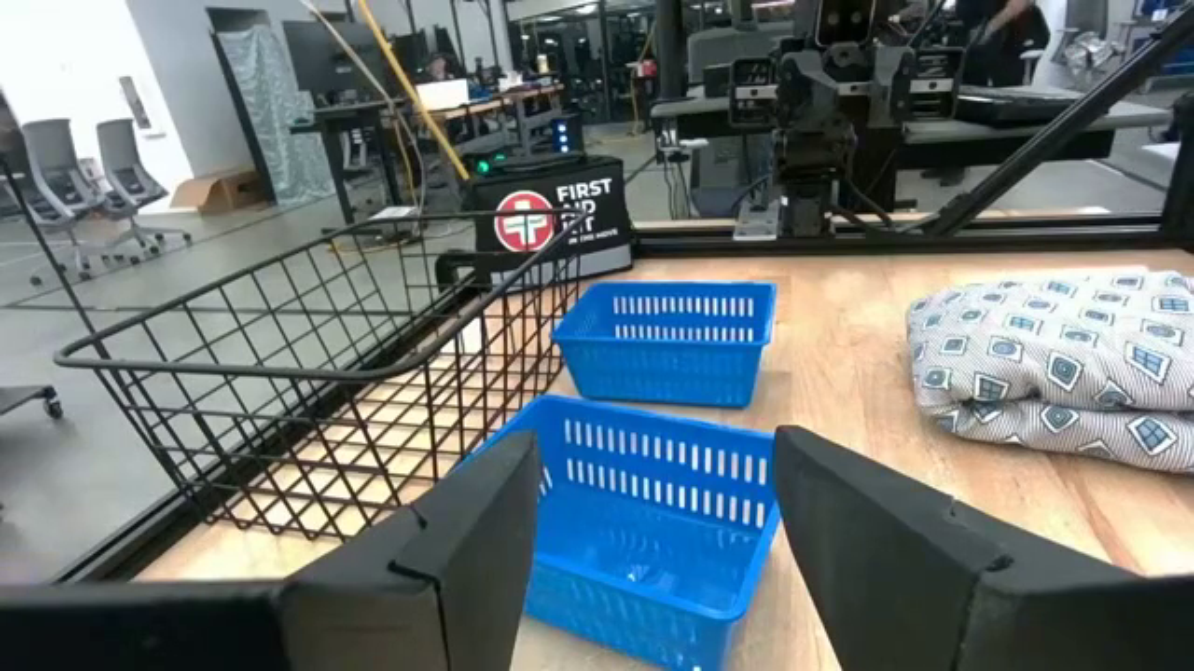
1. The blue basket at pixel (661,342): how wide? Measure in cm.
14cm.
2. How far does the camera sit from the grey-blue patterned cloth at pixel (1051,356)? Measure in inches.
13in.
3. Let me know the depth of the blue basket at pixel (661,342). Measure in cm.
40cm.
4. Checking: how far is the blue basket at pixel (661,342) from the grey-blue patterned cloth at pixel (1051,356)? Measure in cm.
22cm.
